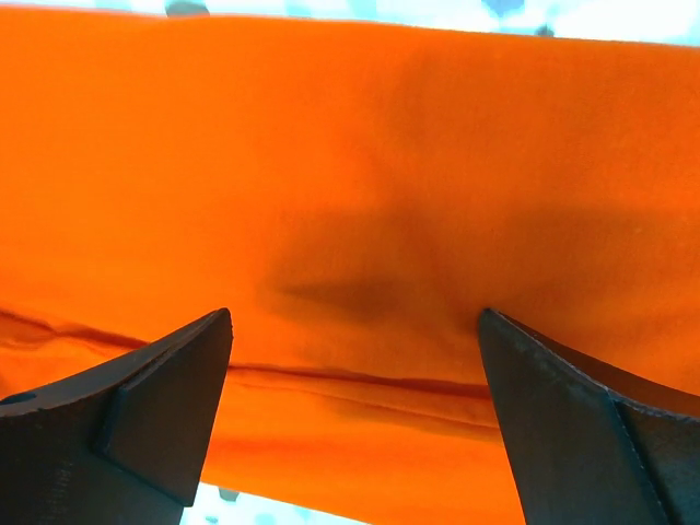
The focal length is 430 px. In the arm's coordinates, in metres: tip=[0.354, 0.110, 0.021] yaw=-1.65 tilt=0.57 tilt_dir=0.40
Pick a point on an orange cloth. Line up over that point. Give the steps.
Orange cloth: at (351, 185)
Going straight down, the gripper lands at: (361, 309)
Offset right in the picture ≈ -0.004 m
Offset up in the picture ≈ 0.046 m
Picture right, in the arm's axes = (cos(yaw), sin(yaw)) = (cos(-1.65), sin(-1.65)) = (-0.079, -0.997)
Picture up, in the arm's axes = (-sin(yaw), cos(yaw)) = (0.997, -0.079)
Move = offset right × picture right + offset up × picture up = -0.004 × (-0.079, -0.997) + 0.046 × (0.997, -0.079) = (0.046, 0.000) m
New position = tip + move = (0.354, 0.110) + (0.046, 0.000) = (0.400, 0.110) m
Length of the move = √(0.046² + 0.000²) = 0.046 m
Lined up already (within 0.02 m)? 0.046 ≥ 0.02, so no
